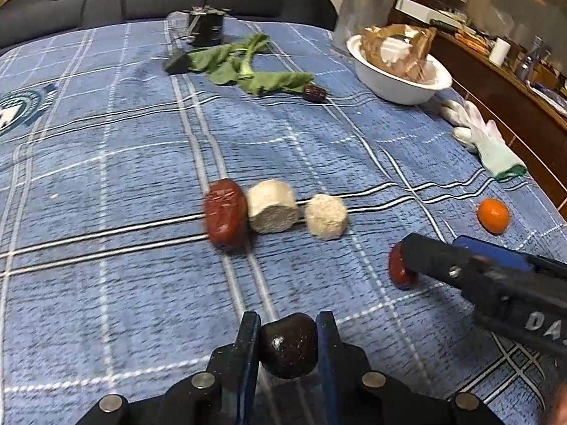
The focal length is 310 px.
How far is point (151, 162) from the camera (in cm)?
20.2
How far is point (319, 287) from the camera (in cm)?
17.0
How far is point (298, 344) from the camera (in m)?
0.11
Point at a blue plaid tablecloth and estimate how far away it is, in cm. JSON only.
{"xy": [90, 184], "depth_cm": 18.2}
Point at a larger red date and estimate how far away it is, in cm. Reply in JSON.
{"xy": [226, 214], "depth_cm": 16.3}
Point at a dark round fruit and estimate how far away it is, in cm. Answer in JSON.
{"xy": [289, 349], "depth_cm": 10.9}
